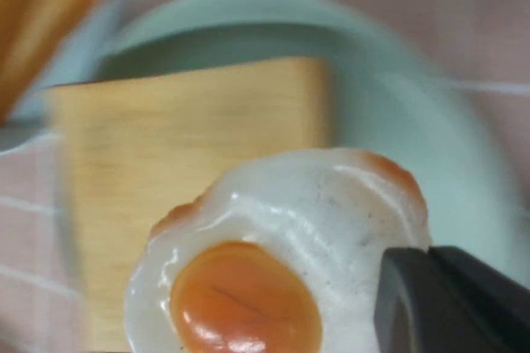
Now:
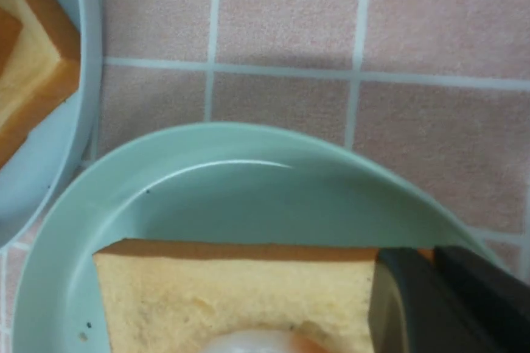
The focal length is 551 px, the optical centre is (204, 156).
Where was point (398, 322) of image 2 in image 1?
on the gripper
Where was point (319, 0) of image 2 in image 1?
out of view
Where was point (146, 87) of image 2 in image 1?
out of view
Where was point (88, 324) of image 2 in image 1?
hidden
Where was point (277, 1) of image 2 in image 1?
out of view
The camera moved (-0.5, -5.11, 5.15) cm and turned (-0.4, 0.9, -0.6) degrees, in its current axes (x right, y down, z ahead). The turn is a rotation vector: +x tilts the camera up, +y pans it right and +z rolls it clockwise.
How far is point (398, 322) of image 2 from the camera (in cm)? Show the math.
Match in image 1: it moves with the camera, so can't triangulate
Depth: about 8.5 cm
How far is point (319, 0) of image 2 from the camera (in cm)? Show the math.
Match in image 1: out of view, so can't triangulate
Depth: about 16.4 cm
